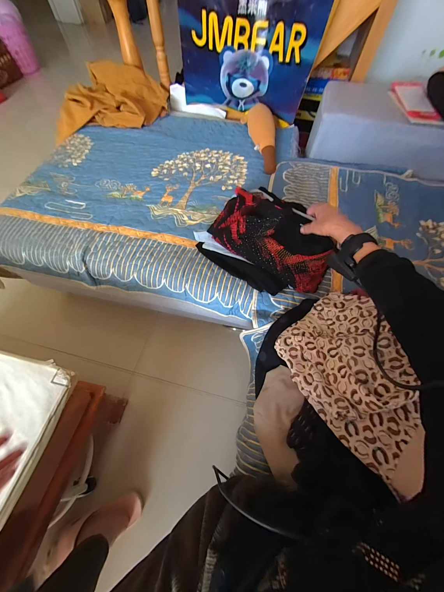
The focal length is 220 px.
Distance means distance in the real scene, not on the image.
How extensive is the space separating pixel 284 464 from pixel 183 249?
0.53m

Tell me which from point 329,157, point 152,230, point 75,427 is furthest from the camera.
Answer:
point 329,157

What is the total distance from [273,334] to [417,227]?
0.59 m

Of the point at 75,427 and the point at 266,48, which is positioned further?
the point at 266,48

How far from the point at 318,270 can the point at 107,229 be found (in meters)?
0.60

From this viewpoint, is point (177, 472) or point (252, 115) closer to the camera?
point (177, 472)

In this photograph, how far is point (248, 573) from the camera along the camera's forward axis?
10.39 inches

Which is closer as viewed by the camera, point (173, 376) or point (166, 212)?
point (166, 212)

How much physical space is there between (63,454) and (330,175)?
3.513 feet

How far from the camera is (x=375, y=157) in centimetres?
79.4

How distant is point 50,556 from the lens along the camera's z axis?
579 millimetres

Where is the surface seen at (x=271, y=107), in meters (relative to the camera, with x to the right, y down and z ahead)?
(0.184, -0.700, 0.828)

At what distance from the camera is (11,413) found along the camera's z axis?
1.253ft

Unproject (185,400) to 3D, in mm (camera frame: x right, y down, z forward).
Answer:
(-137, 392, 834)

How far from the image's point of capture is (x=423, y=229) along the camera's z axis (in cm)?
67.6

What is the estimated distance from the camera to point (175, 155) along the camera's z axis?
825mm

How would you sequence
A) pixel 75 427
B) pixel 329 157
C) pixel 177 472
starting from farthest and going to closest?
pixel 329 157 → pixel 177 472 → pixel 75 427

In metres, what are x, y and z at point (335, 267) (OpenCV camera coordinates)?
(0.235, -0.059, 0.460)

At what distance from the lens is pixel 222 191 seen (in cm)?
73.7

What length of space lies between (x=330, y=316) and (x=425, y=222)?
1.734 feet

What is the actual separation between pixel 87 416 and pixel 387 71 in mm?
1870

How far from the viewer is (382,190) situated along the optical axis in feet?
2.43

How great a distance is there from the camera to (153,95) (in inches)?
35.71
